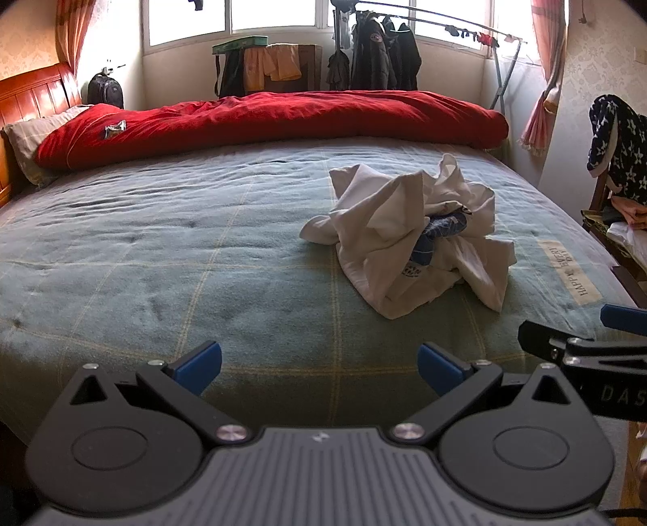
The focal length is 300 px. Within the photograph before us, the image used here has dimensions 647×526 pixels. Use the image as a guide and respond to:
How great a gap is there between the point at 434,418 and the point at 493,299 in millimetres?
310

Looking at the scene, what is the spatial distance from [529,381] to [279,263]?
0.334 metres

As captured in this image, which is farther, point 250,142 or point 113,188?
point 250,142

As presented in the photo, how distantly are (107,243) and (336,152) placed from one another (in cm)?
57.5

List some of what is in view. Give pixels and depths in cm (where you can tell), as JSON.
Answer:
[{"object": "green checked bedspread", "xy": [162, 263], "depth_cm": 37.6}, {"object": "pillow", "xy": [28, 138]}, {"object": "crumpled white T-shirt", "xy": [409, 239], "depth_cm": 29.6}, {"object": "rolled red quilt", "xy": [275, 121], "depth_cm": 79.8}]

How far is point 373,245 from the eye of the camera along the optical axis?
0.304m

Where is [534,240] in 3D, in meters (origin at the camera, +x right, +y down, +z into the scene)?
(0.387, -0.060, 0.443)

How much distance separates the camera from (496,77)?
1881 millimetres

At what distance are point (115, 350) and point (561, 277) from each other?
0.620m

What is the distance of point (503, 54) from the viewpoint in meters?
1.695

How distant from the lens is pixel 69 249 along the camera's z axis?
1.321ft

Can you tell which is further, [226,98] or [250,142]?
[226,98]

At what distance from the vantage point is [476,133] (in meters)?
0.874

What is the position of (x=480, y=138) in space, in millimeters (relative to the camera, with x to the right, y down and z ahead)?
(566, -480, 885)

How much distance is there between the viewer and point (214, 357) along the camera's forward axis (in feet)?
0.428

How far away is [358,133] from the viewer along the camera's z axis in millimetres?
849

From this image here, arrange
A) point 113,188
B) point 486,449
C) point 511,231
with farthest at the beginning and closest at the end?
point 113,188
point 511,231
point 486,449

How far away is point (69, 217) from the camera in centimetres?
50.7
